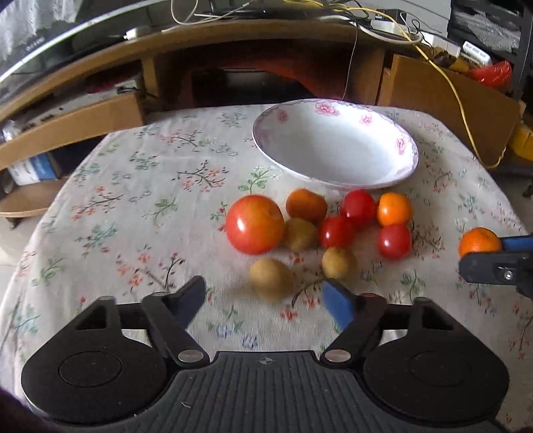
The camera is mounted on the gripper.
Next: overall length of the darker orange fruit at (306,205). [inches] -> Roughly 1.3in at its longest.
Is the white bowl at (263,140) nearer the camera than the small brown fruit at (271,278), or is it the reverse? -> The small brown fruit, it seems.
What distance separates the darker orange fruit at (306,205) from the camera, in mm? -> I'd estimate 191mm.
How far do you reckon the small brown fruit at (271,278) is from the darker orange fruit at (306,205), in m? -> My estimate is 0.068m.
